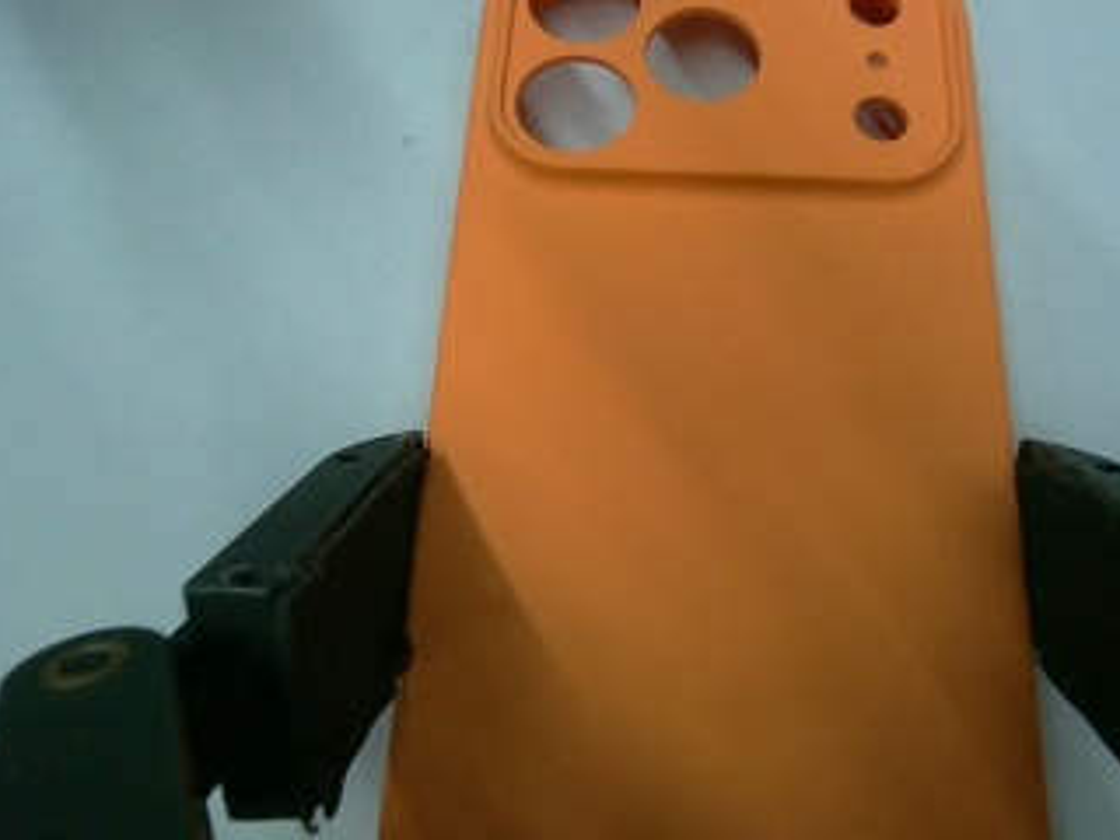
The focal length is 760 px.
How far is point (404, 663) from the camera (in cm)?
7.9
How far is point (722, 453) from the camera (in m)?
0.085
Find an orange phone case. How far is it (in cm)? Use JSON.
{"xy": [726, 642], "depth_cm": 7.9}
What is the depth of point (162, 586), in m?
0.104
